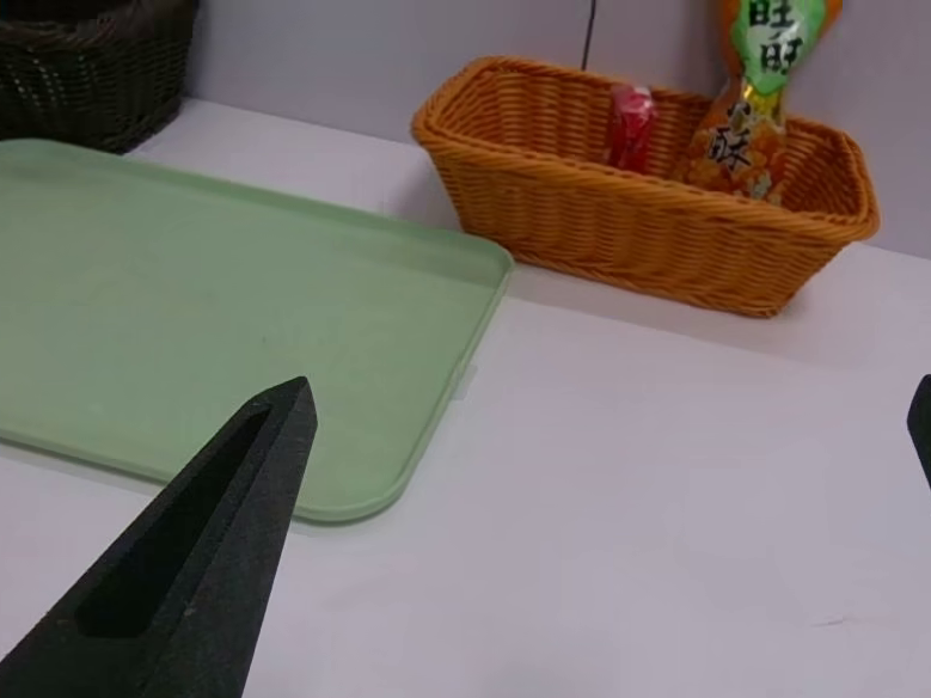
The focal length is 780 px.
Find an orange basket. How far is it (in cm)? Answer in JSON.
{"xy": [709, 249], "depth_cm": 48.0}
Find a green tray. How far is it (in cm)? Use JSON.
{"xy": [55, 300], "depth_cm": 42.1}
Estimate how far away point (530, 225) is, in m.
0.505
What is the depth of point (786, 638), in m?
0.323
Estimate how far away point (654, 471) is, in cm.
39.0
